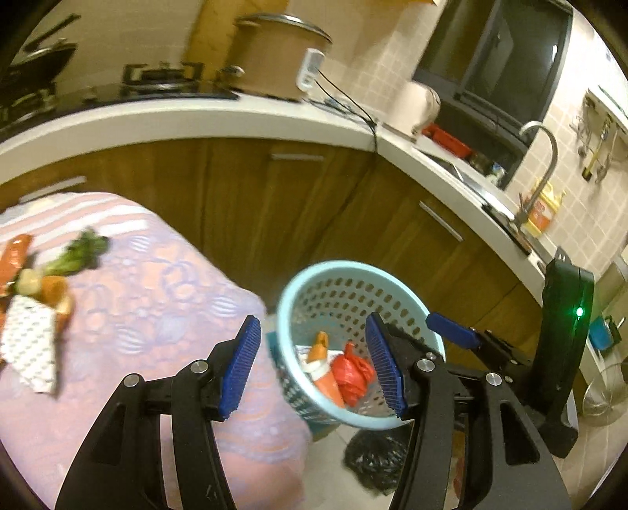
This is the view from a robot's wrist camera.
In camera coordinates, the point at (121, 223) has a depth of 21.7 cm.
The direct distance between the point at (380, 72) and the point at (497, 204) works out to 76.1 cm.
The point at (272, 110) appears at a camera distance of 38.9 cm.
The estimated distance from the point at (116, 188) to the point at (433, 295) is 74.1 cm.
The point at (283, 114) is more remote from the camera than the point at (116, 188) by 9.7 cm.
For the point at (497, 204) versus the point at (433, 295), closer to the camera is the point at (433, 295).
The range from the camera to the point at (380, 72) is 81.8 cm.
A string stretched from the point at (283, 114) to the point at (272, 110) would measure 2.8 cm.
